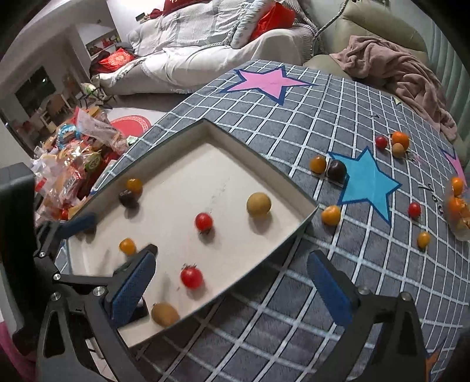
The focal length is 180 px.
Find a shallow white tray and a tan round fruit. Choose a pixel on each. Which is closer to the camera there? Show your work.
Shallow white tray: at (201, 170), depth ≈ 23.9 cm
Tan round fruit: at (258, 203), depth ≈ 17.8 cm
Comparison: 17.8 < 23.9
Answer: tan round fruit
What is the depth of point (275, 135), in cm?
25.8
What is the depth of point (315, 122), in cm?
26.4
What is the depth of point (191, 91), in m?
1.122
